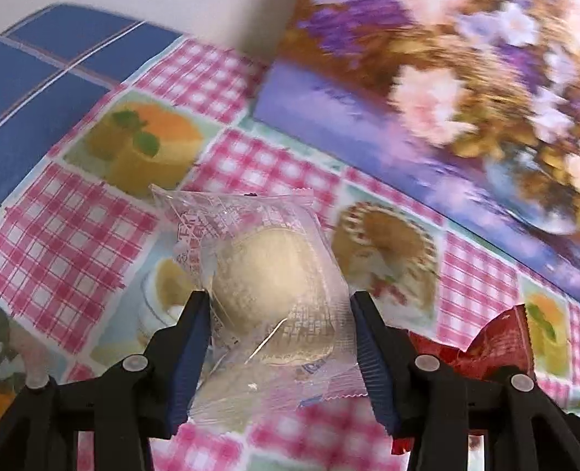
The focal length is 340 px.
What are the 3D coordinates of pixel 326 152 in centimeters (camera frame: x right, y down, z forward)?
(3.7, -8.3, 32.8)

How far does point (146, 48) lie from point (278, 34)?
167 millimetres

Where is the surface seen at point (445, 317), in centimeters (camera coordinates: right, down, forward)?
(14.0, 7.5, 27.4)

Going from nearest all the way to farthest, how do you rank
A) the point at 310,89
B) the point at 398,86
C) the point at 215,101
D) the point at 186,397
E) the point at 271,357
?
the point at 186,397, the point at 271,357, the point at 398,86, the point at 310,89, the point at 215,101

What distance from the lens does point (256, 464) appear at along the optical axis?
0.592 feet

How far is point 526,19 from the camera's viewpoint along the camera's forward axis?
0.19 metres

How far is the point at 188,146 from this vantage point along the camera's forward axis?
287mm

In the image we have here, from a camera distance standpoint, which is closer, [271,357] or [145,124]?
[271,357]

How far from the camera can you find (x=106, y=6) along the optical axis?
1.206 feet

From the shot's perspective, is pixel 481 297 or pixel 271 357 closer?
pixel 271 357

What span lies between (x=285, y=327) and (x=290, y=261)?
0.02 meters

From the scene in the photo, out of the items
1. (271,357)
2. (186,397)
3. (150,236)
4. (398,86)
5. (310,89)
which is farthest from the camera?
(310,89)

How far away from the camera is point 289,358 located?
0.11 metres

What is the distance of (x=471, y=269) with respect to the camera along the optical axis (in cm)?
31.2

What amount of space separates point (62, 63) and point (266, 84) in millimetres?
258

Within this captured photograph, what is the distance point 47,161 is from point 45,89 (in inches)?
4.56

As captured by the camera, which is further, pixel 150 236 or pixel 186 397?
pixel 150 236

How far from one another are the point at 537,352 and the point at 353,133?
12.48 inches

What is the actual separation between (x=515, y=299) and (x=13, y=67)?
660mm

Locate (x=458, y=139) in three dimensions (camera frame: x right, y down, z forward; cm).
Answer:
(16.1, -8.8, 28.1)

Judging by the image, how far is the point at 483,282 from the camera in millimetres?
308

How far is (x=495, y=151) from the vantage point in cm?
27.6

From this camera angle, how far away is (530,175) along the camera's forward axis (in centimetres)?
27.7
